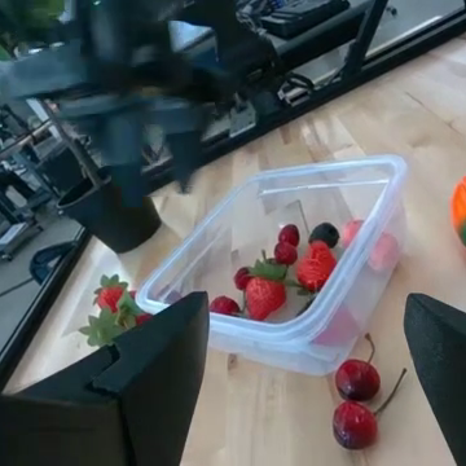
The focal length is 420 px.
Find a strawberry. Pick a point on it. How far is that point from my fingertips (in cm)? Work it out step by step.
Where the fingertips would meet: at (309, 309), depth ≈ 11.0 cm
Strawberry: at (316, 264), depth ≈ 30.6 cm
Forward = object depth − fingertip depth = 30.6 − 11.0 = 19.6 cm
Right of the fingertips ≈ 2.4 cm
Down from the fingertips ≈ 0.2 cm
Straight-line distance = √(forward² + right² + down²) = √(19.6² + 2.4² + 0.2²) = 19.7 cm
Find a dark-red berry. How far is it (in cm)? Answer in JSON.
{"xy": [288, 234], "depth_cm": 36.5}
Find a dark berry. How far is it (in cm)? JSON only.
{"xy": [325, 232], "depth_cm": 34.6}
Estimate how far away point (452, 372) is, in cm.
8.3
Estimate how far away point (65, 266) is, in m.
0.60
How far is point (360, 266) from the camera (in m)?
0.24
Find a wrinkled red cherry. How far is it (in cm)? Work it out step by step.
Location: (357, 374)
Edge pixels: (339, 367), (374, 367)
Apparent size = 374 − 339 = 35 px
Actual size ≈ 2.0 cm
Distance from the camera = focal length × actual size / apparent size = 420 × 2.0 / 35 = 24.0 cm
